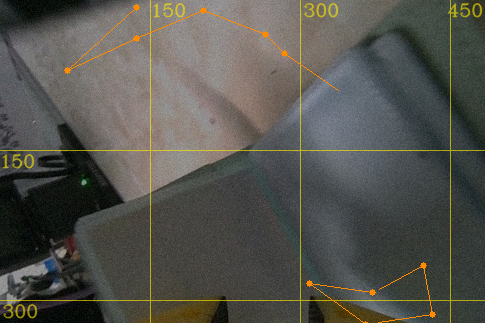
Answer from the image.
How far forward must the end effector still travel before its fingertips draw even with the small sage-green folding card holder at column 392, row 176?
1.6 centimetres
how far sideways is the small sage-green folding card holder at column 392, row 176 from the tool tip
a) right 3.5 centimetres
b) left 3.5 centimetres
a) right 3.5 centimetres
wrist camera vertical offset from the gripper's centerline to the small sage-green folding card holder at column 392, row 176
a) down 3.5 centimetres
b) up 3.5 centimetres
b) up 3.5 centimetres
